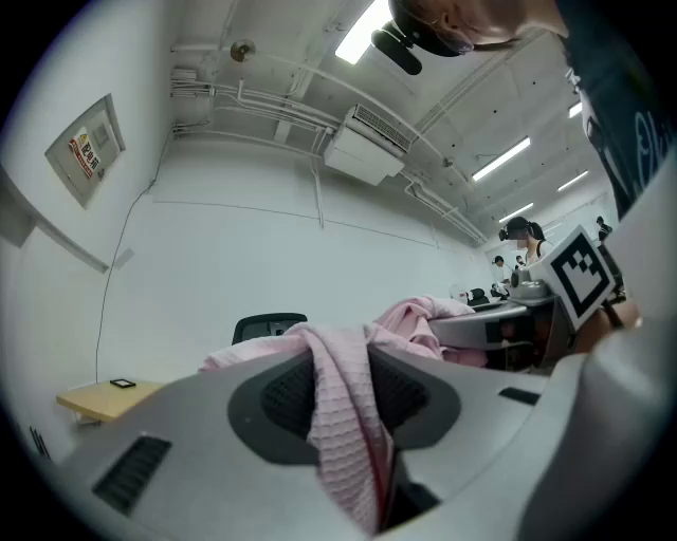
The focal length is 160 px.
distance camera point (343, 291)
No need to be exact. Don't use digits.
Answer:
One hundred fifty-nine centimetres.
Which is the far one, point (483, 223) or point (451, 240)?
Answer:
Point (483, 223).
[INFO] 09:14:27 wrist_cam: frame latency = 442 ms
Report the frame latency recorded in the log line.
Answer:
The frame latency is 442 ms.
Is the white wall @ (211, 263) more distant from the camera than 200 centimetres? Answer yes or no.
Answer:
No.
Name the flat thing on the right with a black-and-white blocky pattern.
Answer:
A square fiducial marker.
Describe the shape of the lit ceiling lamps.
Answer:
They are long, narrow rectangles.
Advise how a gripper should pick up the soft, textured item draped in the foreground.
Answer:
Pinch a fold gently and lift slowly.
